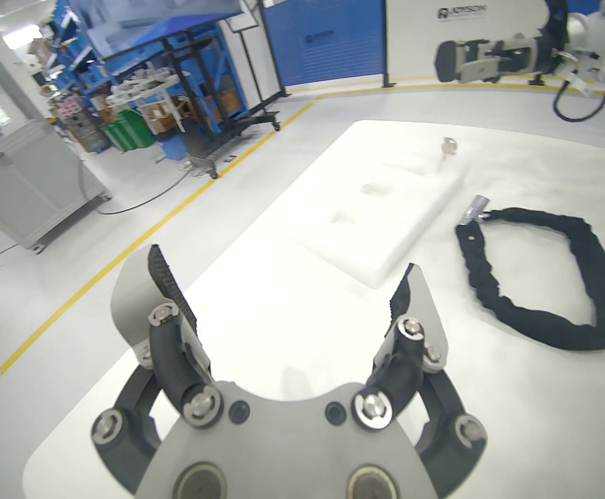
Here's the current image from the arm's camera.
From the lens, the point at (x=479, y=218) is about 0.3 m away.
The photo places the point at (x=189, y=147) at a depth of 2.1 m.
In camera coordinates, the point at (x=426, y=99) has a depth of 2.1 m.
Relative to the camera, the point at (x=104, y=87) is deeper than the point at (x=420, y=45) by 1.5 m.
Between the point at (x=479, y=218) and the point at (x=247, y=86), the distance is 3.4 m.
Looking through the camera, the point at (x=203, y=346) is about 0.3 m away.
The point at (x=247, y=86) sits 2.8 m from the camera.
